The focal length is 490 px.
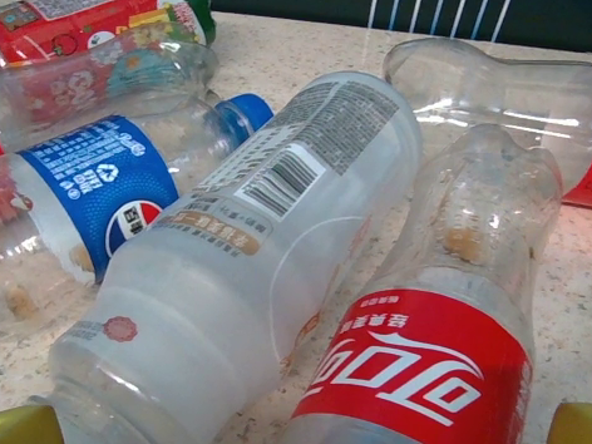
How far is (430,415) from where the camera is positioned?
119 mm

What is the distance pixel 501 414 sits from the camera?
0.412ft

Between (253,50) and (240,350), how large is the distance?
0.295m

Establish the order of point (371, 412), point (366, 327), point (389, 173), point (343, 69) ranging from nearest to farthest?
1. point (371, 412)
2. point (366, 327)
3. point (389, 173)
4. point (343, 69)

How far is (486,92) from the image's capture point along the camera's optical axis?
252mm

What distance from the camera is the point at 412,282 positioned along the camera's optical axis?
6.13 inches

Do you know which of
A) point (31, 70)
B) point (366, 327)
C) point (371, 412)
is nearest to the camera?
point (371, 412)

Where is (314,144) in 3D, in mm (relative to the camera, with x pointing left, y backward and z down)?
(-7, -183, -28)

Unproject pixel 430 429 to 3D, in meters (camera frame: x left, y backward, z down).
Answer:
(-0.033, -0.116, 0.051)

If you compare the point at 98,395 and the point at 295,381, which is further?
the point at 295,381

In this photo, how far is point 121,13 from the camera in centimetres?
27.3

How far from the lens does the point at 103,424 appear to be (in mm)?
118

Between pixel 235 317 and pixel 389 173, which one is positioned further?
pixel 389 173

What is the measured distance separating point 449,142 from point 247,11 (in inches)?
10.00

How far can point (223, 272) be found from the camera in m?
0.139

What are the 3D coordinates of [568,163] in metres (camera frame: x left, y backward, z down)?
(-0.135, -0.244, -0.029)

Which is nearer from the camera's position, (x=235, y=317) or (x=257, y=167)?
(x=235, y=317)

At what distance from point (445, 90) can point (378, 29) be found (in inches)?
8.20

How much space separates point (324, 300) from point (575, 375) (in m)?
0.115

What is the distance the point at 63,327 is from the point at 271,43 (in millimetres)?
279

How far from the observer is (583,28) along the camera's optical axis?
0.426m

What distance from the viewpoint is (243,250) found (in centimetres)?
14.5

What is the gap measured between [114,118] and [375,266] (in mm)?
129
